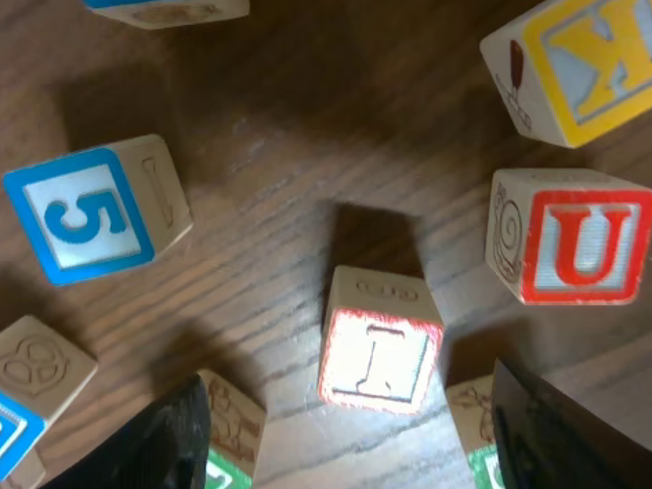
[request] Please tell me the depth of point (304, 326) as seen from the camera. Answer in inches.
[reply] 6.0 in
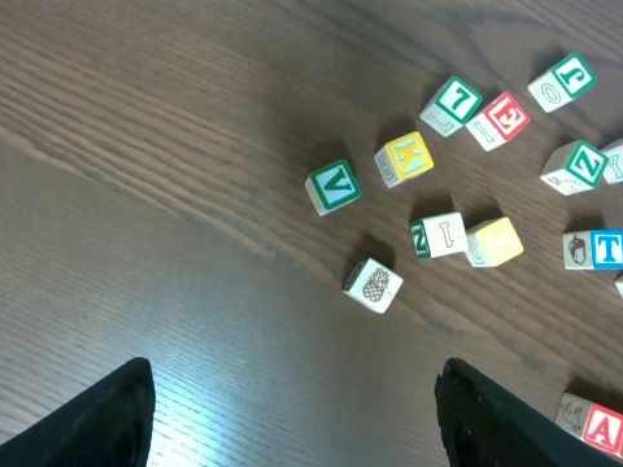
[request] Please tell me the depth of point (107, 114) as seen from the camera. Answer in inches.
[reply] 12.6 in
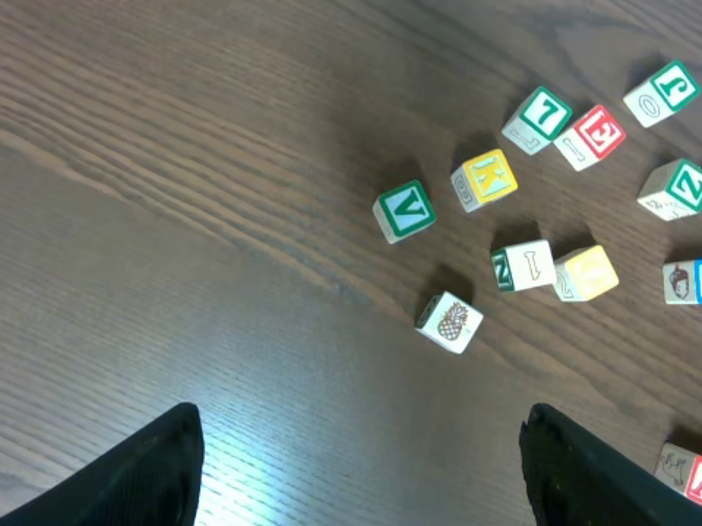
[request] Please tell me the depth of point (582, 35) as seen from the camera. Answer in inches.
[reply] 14.3 in
